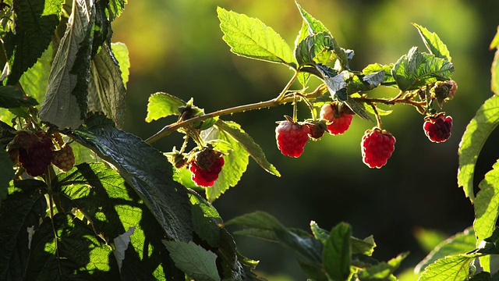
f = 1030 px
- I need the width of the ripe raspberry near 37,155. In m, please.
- 0.021 m
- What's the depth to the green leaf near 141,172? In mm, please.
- 501 mm
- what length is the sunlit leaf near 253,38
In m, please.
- 0.049 m
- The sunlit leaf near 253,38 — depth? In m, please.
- 0.570 m
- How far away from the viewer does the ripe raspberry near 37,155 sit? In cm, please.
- 50.6 cm
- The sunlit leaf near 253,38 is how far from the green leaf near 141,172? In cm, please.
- 11.4 cm
